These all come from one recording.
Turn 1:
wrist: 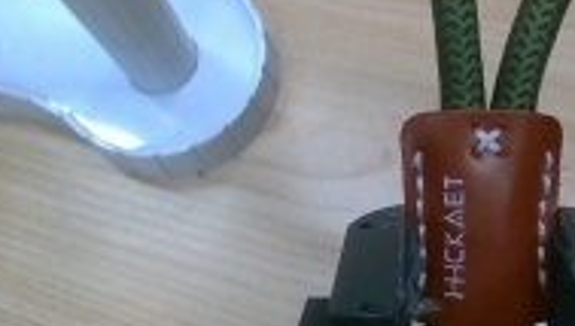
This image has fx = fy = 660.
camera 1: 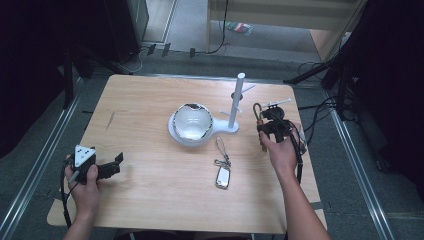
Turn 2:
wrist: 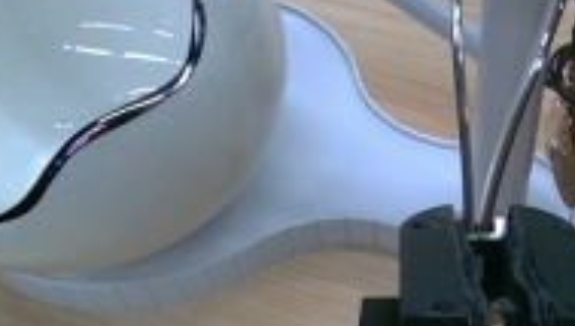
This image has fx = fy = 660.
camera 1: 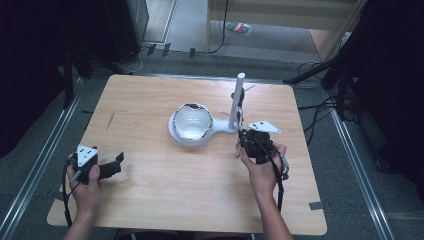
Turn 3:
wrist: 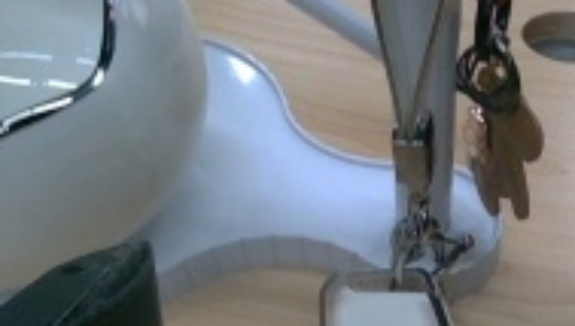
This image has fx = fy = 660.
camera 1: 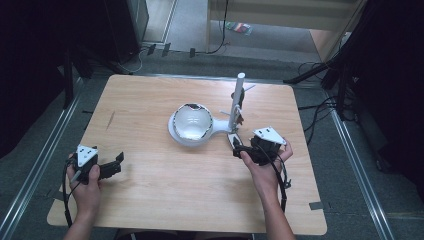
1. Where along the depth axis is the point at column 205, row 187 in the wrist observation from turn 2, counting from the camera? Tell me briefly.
Approximately 198mm.
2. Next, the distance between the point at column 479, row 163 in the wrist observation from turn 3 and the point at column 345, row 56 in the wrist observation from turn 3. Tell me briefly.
I get 138mm.
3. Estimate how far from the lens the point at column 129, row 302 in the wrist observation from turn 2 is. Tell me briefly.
Its depth is about 240mm.
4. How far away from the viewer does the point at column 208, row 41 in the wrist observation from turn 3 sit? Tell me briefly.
About 341mm.
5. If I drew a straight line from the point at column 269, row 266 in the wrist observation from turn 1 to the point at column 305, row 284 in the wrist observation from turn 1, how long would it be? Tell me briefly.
Roughly 11mm.
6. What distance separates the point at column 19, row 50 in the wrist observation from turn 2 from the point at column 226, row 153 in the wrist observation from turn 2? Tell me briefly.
roughly 115mm
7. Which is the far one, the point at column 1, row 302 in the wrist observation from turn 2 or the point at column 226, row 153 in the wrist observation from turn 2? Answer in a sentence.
The more distant is the point at column 1, row 302 in the wrist observation from turn 2.
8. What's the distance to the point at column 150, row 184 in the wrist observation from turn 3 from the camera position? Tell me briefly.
210mm or so.
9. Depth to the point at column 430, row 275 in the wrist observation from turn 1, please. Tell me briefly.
89mm from the camera.
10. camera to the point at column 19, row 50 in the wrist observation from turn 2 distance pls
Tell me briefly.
Around 273mm.
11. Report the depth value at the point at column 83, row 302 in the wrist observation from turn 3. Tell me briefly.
Looks like 77mm.
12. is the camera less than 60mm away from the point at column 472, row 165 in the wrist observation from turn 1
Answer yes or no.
no
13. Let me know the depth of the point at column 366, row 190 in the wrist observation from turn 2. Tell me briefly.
I'd say 244mm.
